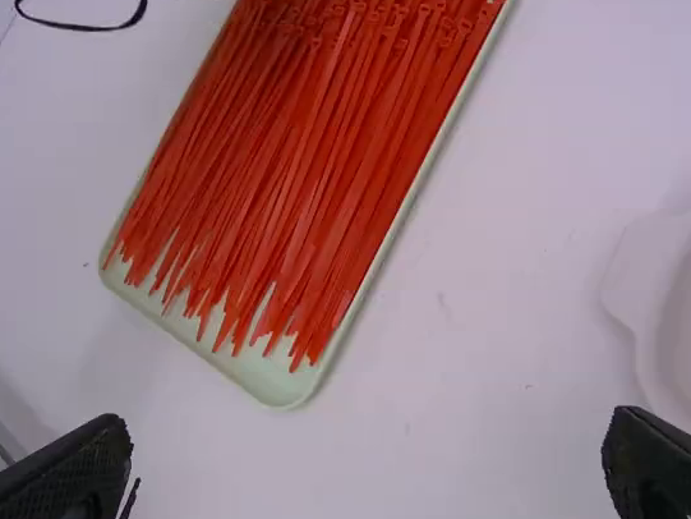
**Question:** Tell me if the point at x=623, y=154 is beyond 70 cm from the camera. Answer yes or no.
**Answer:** no

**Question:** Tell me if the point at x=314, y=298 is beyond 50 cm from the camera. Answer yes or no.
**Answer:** no

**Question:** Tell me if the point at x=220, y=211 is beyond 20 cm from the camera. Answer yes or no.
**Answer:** yes

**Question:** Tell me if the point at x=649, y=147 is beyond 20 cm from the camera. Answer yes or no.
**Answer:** yes

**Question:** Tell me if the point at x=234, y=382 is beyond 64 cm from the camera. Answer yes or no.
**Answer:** no

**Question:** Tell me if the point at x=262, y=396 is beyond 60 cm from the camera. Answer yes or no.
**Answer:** no

